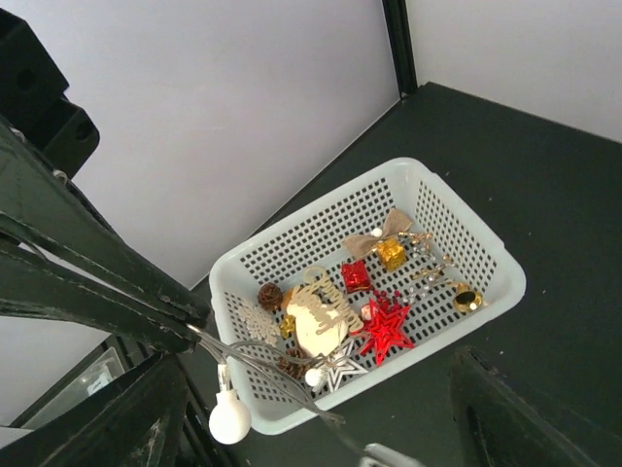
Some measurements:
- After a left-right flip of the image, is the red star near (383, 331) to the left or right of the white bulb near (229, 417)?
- left
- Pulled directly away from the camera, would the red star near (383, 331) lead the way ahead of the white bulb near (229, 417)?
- yes
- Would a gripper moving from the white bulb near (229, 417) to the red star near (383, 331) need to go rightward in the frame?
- yes
